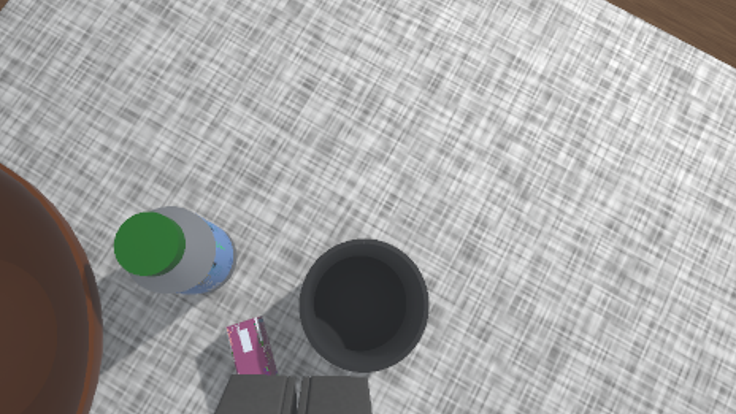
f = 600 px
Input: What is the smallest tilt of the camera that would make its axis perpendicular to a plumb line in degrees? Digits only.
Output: 81
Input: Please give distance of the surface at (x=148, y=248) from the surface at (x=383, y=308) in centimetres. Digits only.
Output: 16.8
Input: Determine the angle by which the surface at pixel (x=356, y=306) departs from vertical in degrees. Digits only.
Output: 90
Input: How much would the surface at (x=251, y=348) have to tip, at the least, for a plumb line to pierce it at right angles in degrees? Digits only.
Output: 0
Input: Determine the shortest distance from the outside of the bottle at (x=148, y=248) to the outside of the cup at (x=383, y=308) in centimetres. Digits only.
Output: 5.0
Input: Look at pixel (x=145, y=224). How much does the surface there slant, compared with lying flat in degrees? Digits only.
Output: 0
